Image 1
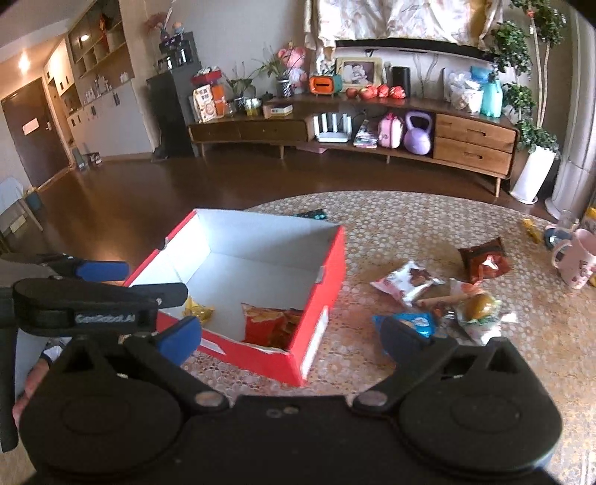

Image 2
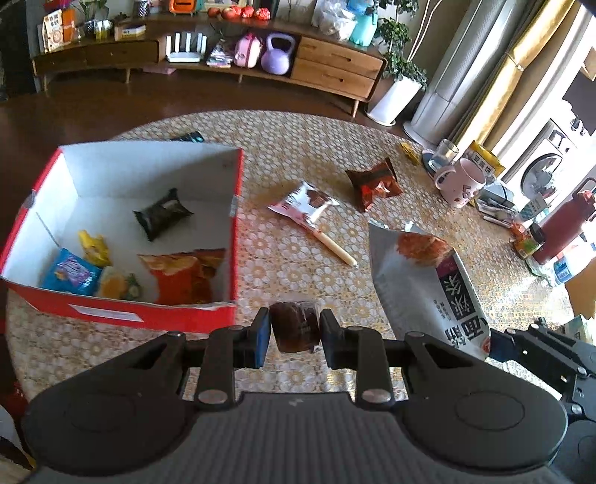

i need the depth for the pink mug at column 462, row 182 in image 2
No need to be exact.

It's roughly 0.52 meters from the lens.

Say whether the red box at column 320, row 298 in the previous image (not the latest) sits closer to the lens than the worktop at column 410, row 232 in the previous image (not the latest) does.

yes

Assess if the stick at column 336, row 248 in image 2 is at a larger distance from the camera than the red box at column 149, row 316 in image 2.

yes

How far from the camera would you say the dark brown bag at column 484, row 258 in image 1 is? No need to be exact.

I'd estimate 0.37 meters.

